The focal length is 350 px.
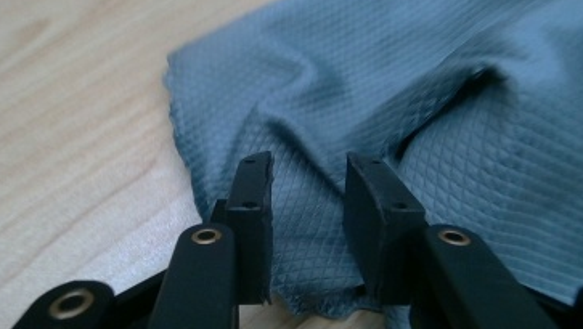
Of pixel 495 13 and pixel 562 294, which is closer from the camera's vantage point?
pixel 562 294

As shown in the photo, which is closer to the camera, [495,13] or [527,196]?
[527,196]

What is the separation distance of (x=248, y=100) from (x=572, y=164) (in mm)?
94

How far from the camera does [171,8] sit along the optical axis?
15.9 cm

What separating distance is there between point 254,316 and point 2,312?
74 millimetres

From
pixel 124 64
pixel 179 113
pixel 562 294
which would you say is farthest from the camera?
pixel 124 64

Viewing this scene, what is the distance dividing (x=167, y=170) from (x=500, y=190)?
0.333ft

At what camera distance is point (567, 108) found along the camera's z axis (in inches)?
4.31

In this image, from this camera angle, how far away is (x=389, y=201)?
0.249 feet

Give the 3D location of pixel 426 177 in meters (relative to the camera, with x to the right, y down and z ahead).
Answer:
(0.038, 0.004, 0.100)

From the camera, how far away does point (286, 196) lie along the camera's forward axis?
0.099 metres

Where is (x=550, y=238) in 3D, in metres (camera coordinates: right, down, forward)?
(0.068, 0.020, 0.095)

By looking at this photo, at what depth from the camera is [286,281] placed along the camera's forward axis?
0.288ft

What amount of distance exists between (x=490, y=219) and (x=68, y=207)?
0.129m

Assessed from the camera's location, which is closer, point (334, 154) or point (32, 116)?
point (334, 154)

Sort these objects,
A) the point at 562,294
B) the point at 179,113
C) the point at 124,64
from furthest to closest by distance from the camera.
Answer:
the point at 124,64, the point at 179,113, the point at 562,294

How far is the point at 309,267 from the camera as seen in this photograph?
9.0 cm

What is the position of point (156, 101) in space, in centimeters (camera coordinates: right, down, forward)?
(-5.3, -2.5, 13.4)

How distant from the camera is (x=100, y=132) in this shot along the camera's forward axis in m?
0.126

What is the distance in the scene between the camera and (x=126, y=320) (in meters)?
0.063

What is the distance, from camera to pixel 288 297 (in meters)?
0.091

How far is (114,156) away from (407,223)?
0.333 feet

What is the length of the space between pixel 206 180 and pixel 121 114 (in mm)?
54
